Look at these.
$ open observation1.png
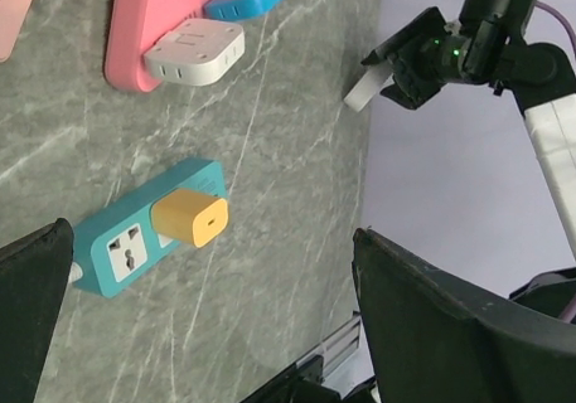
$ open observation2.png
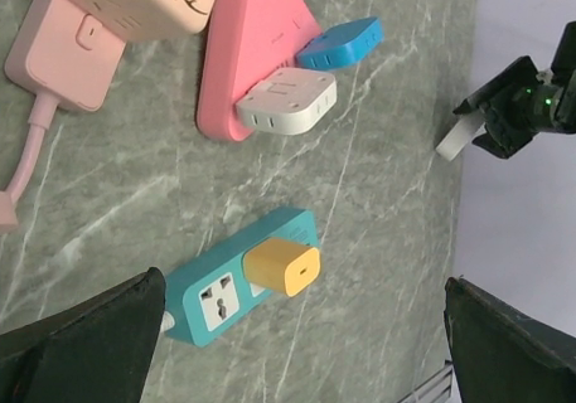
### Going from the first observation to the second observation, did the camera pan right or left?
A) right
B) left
B

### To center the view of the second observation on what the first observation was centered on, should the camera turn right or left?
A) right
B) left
A

